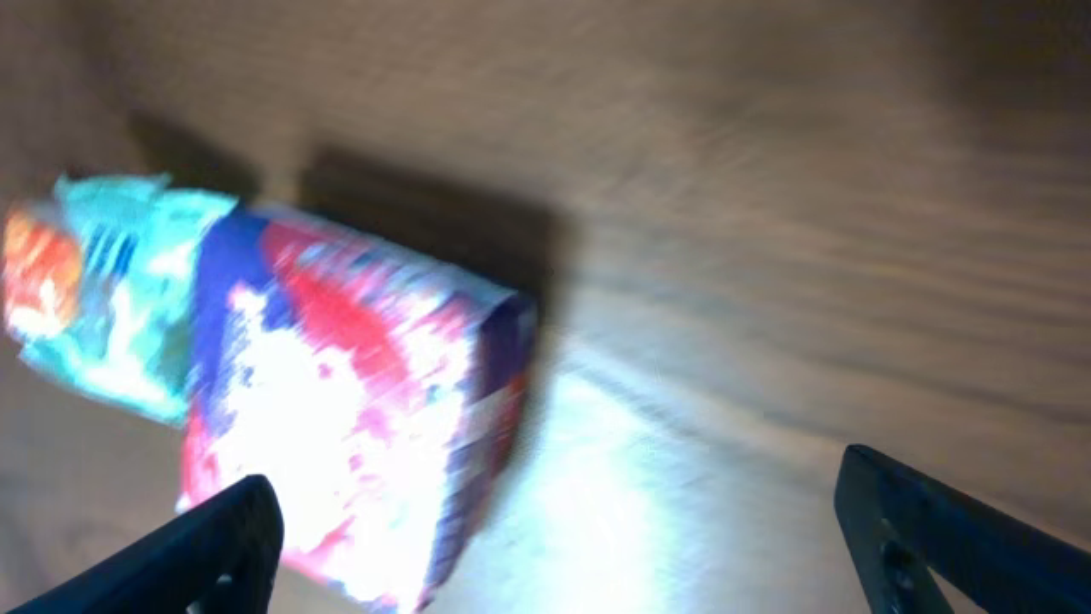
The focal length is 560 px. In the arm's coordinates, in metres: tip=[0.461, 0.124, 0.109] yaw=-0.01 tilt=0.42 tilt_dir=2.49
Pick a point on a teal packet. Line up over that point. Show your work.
Teal packet: at (115, 350)
Going straight down, the gripper lands at: (648, 344)
Error right in the image ≈ -0.229 m
Error up in the image ≈ -0.014 m
Image right, in the arm's axes = (cos(yaw), sin(yaw)) = (cos(-0.01), sin(-0.01)) = (1.000, -0.010)
Image up, in the arm's axes = (-sin(yaw), cos(yaw)) = (0.010, 1.000)
Move = error right × image right + error up × image up = -0.229 × (1.000, -0.010) + (-0.014) × (0.010, 1.000) = (-0.229, -0.012) m
New position = tip + move = (0.461, 0.124) + (-0.229, -0.012) = (0.232, 0.112) m
Length of the move = √((-0.229)² + (-0.012)²) = 0.229 m
Lined up before the move (within 0.02 m)? 0.229 ≥ 0.02, so no
